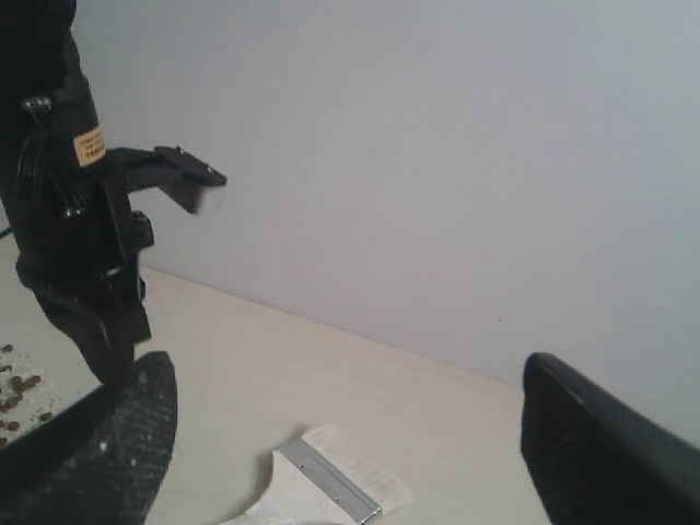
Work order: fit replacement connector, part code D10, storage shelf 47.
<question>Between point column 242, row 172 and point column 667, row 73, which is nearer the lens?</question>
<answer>point column 667, row 73</answer>
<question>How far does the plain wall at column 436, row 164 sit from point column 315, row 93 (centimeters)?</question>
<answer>17.0 centimeters</answer>
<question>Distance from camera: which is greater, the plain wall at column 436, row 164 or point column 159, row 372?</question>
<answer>the plain wall at column 436, row 164</answer>
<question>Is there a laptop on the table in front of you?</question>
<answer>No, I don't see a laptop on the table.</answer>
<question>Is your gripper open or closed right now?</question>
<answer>My gripper is open.</answer>
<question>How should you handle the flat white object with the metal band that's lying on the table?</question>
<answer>I should grip it gently by its handle end and avoid bending the pale part beyond the metal band.</answer>
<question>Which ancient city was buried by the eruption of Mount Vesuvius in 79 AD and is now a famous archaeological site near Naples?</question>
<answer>Pompeii</answer>
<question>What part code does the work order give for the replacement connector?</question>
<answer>The part code is D10.</answer>
